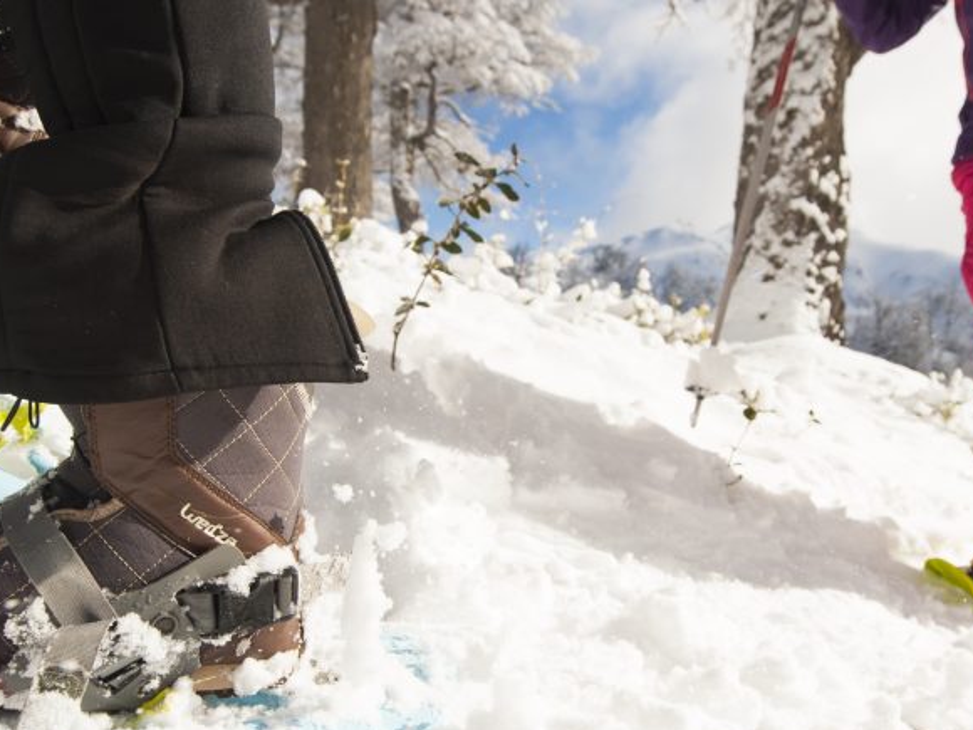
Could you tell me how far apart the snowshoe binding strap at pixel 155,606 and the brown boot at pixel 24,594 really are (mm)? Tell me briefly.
Straight line: 65 millimeters.

